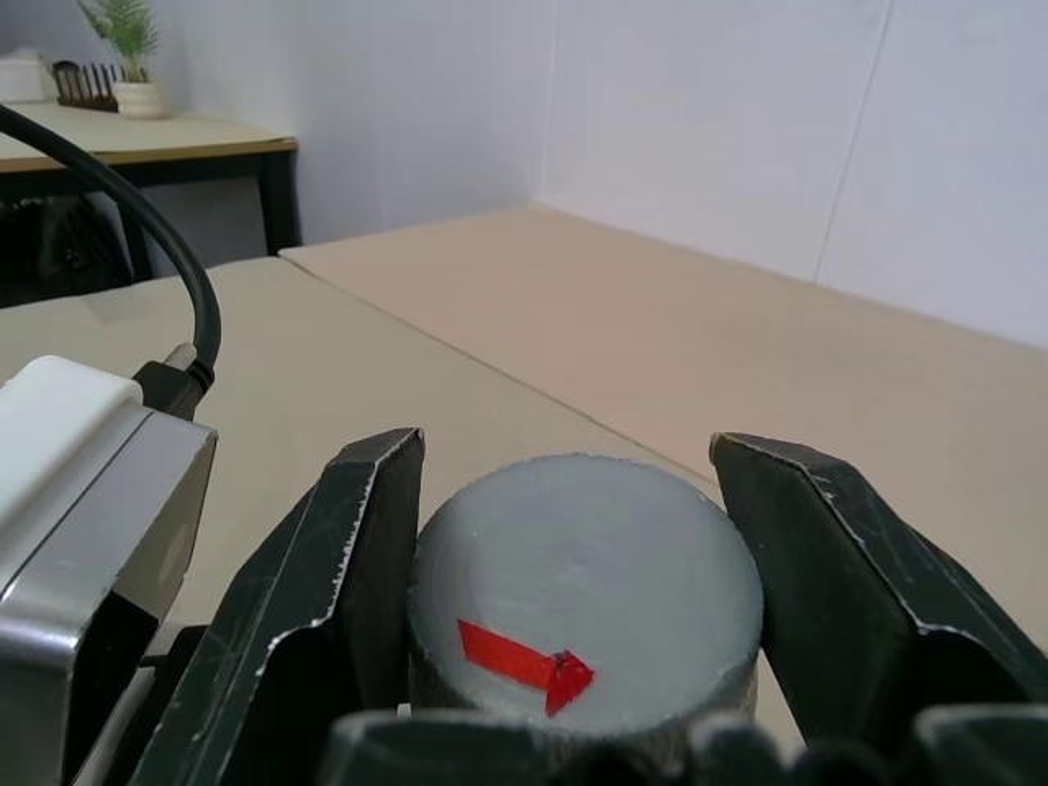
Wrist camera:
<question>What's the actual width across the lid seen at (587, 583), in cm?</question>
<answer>4.3 cm</answer>
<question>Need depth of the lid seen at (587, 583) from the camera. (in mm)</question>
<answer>77 mm</answer>
